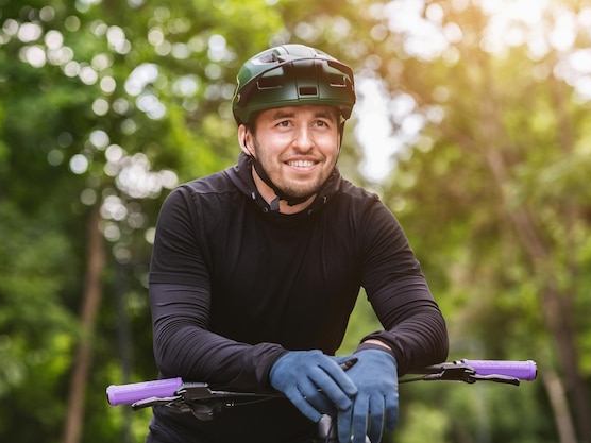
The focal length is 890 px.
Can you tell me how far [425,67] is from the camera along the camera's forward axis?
17710mm

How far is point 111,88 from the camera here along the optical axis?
660 inches

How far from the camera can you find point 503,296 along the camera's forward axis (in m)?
22.0

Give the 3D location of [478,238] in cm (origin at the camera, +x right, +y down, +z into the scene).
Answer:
(429, 40, 2088)

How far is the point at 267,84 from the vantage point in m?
2.67

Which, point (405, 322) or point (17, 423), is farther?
point (17, 423)

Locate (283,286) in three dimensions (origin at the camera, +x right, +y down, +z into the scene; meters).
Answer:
(-0.04, 0.21, 2.84)

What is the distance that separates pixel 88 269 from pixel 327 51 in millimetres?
8627

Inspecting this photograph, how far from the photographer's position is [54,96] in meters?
14.7

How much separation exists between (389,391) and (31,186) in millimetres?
17635

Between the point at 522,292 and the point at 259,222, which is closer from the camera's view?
the point at 259,222

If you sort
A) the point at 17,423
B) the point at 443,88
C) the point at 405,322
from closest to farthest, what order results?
the point at 405,322 → the point at 443,88 → the point at 17,423

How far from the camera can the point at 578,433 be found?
37.4 meters

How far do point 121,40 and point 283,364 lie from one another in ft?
56.3

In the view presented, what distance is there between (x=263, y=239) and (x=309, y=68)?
1.89ft

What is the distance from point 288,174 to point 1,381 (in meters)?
13.7

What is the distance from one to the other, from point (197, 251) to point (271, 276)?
0.25 metres

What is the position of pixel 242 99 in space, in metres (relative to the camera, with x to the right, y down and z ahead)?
(-0.16, -0.38, 2.75)

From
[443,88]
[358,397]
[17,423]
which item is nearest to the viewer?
[358,397]

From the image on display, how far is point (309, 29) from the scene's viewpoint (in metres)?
19.7

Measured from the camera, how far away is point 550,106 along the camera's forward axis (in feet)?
64.2

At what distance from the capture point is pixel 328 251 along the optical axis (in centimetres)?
289

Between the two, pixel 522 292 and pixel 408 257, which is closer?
pixel 408 257
